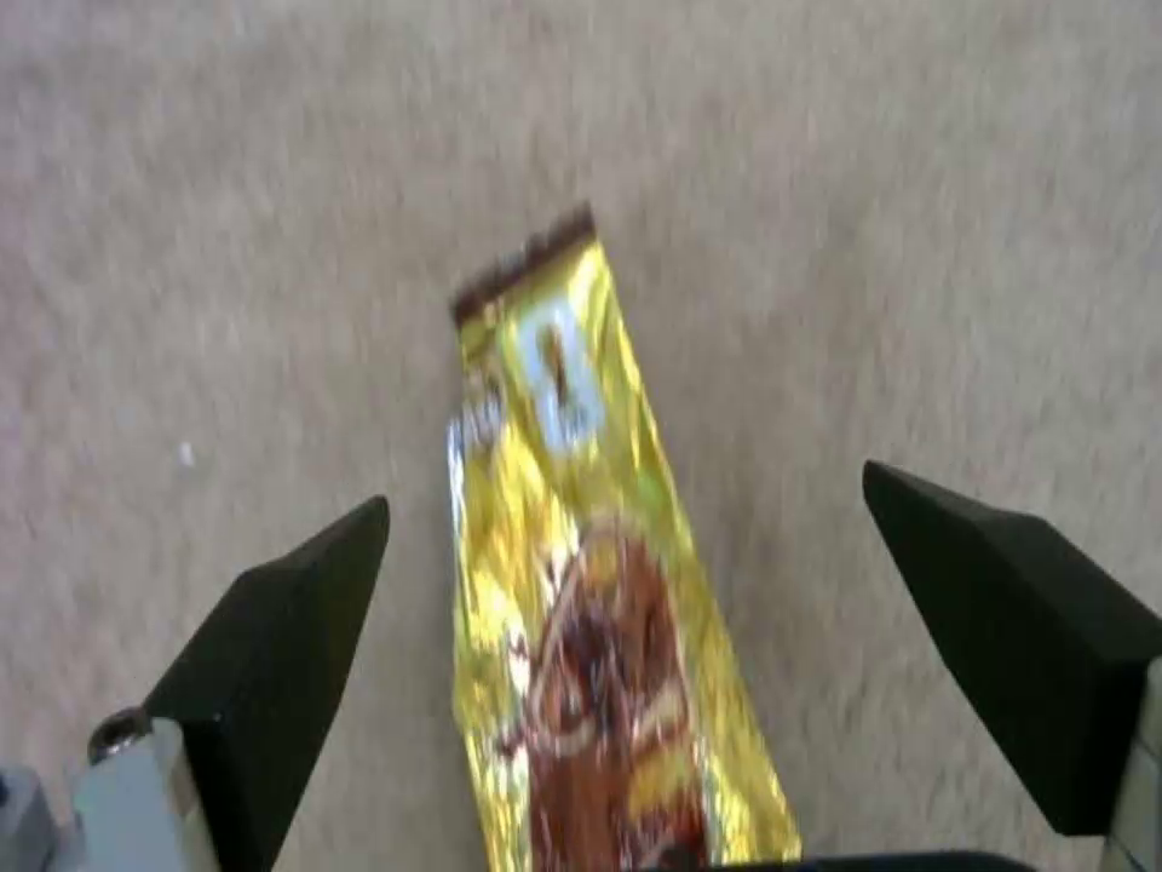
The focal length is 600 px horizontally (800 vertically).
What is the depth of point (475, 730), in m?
0.146
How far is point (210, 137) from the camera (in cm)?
20.7
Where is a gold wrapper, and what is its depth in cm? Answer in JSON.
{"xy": [607, 718], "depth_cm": 14.6}
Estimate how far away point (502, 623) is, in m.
0.152
